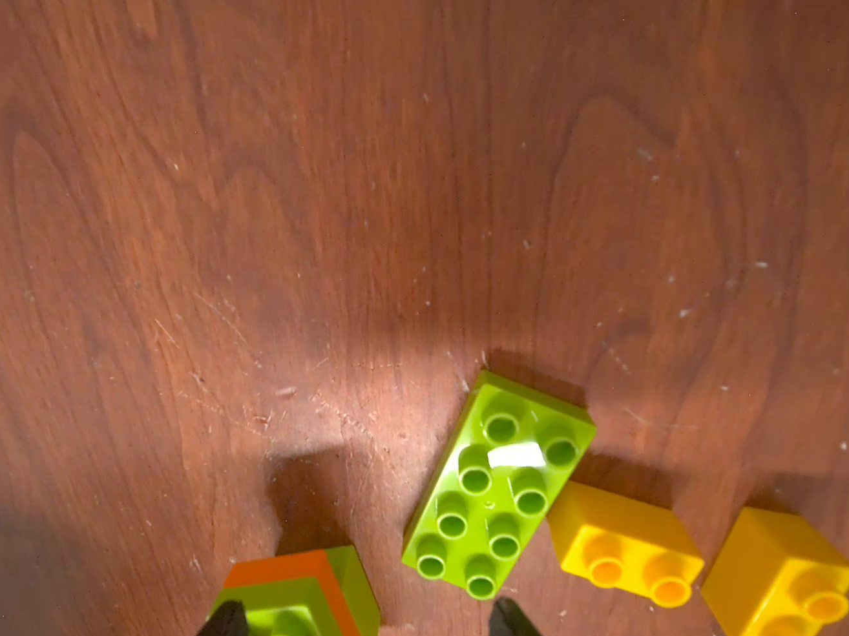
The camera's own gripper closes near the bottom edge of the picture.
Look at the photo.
Q: What lateral offset do the fingertips have to make up to be aligned with the half-built carrot located at x=301, y=590? No need to be exact.
A: For the fingers to line up with the half-built carrot located at x=301, y=590, the hand should shift 2cm left.
Q: Along the approach vector, what's the offset from the TCP to the loose lime green brick located at x=499, y=483? No need to be exact.
A: In the pointing direction, the distance still to close between the jaws and the loose lime green brick located at x=499, y=483 is 3cm.
Q: Work out how the tool tip must move in its own frame to touch the yellow brick located at x=627, y=543. No need to be exact.
A: In gripper coordinates, the offset from the fingertips to the yellow brick located at x=627, y=543 is 6cm right, 0cm up and 2cm forward.
Q: how far is the loose lime green brick located at x=499, y=483 off the gripper line vertically in the hand cam
No need to be exact.
A: The gripper's vertical error to the loose lime green brick located at x=499, y=483, expressed in its own frame, is 1cm up.
Q: Which way to the loose lime green brick located at x=499, y=483 from the tool tip, left or right?
A: Relative to my fingers, the loose lime green brick located at x=499, y=483 is on my right.
Q: How far forward of the tool tip is the half-built carrot located at x=301, y=590, along the tool axis? No need to be exact.
A: Moving straight along its axis, the tool tip reaches the level of the half-built carrot located at x=301, y=590 after 2cm.
